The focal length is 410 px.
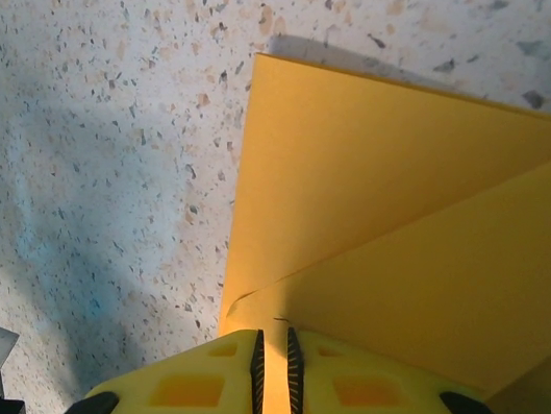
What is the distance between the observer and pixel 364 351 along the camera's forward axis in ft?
0.256

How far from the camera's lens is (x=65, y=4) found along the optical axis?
130 mm

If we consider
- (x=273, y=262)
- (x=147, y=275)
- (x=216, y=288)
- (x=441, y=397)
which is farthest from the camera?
(x=147, y=275)

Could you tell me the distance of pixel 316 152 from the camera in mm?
78

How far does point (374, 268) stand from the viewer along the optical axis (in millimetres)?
74

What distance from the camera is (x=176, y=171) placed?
0.113 meters

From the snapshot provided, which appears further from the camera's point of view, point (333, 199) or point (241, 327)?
point (241, 327)

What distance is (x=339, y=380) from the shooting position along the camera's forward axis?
0.070 metres

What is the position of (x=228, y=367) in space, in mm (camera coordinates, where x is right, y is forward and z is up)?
(-8, 72, -28)

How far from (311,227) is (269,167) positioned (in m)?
0.016

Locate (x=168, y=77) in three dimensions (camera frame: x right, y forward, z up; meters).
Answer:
(-0.028, 0.107, 0.034)

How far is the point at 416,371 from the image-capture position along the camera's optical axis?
0.071 m

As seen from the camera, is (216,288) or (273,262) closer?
(273,262)

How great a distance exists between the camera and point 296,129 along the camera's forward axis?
0.080 m

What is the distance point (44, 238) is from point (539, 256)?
0.186 metres

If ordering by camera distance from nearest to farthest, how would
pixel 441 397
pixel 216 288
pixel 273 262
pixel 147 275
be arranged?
1. pixel 441 397
2. pixel 273 262
3. pixel 216 288
4. pixel 147 275

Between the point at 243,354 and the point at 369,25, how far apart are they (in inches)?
2.52

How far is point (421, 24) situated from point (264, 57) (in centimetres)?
3.2

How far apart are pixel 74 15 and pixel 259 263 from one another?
102 millimetres

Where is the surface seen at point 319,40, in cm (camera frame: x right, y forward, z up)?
(0.8, 7.8, 3.2)

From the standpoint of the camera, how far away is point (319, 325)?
0.278 feet

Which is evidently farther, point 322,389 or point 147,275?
point 147,275
